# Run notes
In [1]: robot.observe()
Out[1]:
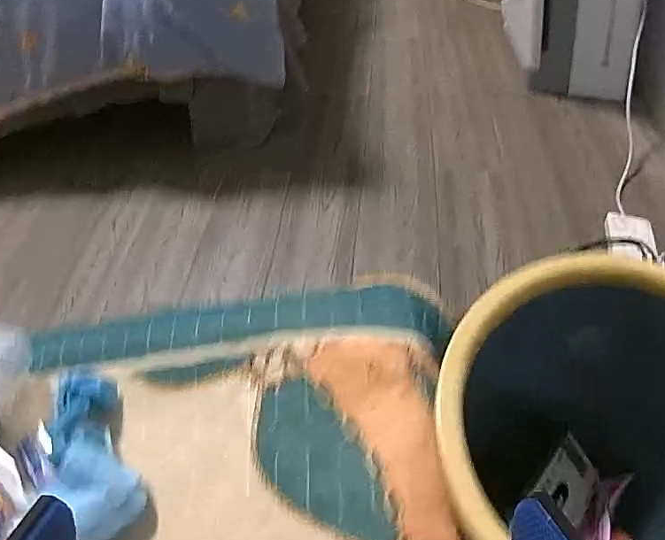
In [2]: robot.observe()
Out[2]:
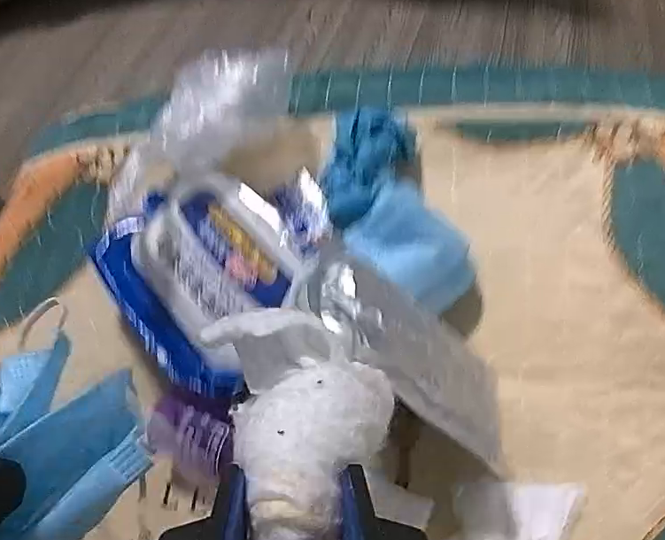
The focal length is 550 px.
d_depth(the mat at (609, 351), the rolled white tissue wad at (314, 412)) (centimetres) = 10.4
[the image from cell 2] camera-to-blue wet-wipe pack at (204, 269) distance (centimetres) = 24.8
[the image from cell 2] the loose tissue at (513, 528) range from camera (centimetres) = 19.3
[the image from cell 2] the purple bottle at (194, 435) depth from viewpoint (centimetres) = 21.5
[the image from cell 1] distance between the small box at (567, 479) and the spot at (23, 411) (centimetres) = 48.6
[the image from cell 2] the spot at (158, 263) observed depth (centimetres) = 25.5
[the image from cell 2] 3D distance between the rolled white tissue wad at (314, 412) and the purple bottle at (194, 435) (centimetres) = 12.0
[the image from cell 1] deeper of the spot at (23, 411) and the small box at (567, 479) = small box at (567, 479)
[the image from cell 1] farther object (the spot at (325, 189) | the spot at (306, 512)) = spot at (325, 189)
